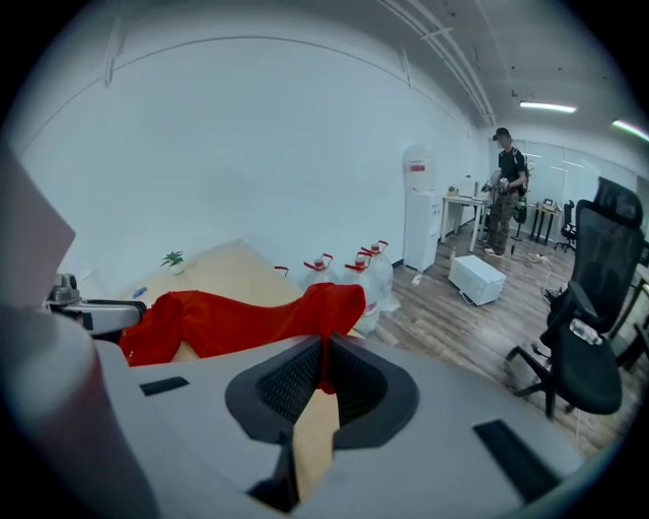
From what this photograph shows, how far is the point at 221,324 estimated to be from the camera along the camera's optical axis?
0.228m

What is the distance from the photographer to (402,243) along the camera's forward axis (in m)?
1.650

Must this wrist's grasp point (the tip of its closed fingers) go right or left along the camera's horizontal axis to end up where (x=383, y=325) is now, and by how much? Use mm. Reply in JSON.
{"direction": "right", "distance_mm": 431}

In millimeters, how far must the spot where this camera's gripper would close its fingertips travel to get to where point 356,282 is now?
818

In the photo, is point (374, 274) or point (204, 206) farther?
point (374, 274)

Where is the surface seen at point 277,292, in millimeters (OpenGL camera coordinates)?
(-109, -73, -329)

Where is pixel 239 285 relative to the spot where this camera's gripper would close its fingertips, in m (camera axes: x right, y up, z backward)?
(-0.220, -0.015, -0.264)

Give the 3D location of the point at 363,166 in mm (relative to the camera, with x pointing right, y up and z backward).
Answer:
(300, 747, -1107)

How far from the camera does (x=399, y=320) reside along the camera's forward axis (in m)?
1.060

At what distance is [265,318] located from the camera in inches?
9.15

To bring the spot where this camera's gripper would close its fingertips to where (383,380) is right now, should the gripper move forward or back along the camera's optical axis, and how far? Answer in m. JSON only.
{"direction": "back", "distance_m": 0.054}

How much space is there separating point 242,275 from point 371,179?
1.227 m

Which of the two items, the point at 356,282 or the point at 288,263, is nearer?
the point at 356,282

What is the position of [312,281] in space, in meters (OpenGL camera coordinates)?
(-0.089, -0.146, -1.016)

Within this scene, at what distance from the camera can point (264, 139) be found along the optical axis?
723mm

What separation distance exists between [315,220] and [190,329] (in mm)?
962

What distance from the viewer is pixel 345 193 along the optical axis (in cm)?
110.5

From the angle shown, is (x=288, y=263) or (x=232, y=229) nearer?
(x=232, y=229)

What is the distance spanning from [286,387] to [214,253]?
79.9 cm

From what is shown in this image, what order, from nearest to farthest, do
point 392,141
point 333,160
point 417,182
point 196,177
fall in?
point 196,177
point 333,160
point 392,141
point 417,182

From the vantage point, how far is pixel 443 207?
6.395 feet

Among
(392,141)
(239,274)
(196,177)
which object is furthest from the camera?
(392,141)

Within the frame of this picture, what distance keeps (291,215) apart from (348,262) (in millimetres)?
634

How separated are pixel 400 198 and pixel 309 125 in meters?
1.085

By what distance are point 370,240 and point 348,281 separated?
0.605 meters

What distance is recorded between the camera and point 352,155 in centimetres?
103.0

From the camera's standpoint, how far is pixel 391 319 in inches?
42.50
